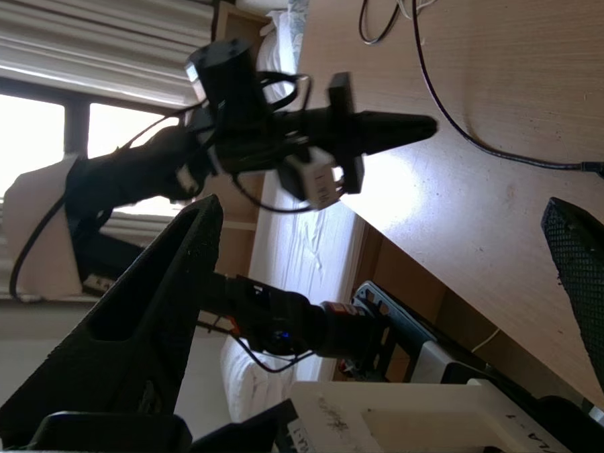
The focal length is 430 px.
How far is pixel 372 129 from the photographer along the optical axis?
0.41 metres

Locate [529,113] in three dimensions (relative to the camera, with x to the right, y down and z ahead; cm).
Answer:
(22.0, -11.0, 40.2)

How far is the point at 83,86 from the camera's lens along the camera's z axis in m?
2.23

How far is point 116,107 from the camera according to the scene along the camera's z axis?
96.70 inches

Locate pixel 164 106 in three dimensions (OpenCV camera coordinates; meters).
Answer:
(-0.756, -0.666, 2.503)

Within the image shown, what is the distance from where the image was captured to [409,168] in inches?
24.09

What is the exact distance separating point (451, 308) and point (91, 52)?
1.98 m

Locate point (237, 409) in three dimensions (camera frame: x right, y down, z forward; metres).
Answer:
(-0.291, 0.830, 2.012)

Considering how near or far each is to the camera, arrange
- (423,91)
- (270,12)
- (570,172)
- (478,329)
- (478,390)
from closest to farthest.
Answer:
(570,172) < (478,390) < (423,91) < (478,329) < (270,12)

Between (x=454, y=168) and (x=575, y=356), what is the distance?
25.4 cm

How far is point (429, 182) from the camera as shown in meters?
0.56

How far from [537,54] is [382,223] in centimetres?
33.8

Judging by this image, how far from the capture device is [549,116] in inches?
14.89

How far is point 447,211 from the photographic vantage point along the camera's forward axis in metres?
0.52

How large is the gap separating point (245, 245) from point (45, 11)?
148.1cm

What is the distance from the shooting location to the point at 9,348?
2436 millimetres

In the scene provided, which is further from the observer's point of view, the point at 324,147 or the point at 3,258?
the point at 3,258

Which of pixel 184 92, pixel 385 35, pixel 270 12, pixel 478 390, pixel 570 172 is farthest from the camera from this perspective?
pixel 184 92

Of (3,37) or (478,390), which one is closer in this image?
(478,390)

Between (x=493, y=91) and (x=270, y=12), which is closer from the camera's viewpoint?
(x=493, y=91)

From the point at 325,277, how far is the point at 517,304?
4.127ft

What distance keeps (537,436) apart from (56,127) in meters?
2.60

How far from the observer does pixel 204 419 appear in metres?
2.28
